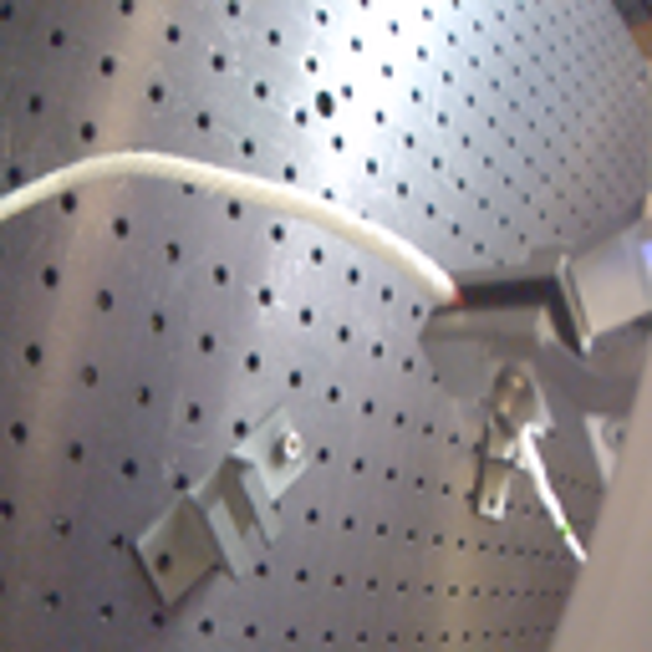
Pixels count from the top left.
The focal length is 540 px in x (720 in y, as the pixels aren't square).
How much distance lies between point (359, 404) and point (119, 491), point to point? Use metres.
0.132 m
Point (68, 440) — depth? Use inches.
7.9 in
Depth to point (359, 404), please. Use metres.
0.290 m
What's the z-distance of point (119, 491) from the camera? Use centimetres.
21.3 cm
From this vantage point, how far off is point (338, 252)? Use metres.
0.282 m
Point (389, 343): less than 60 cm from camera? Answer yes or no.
yes
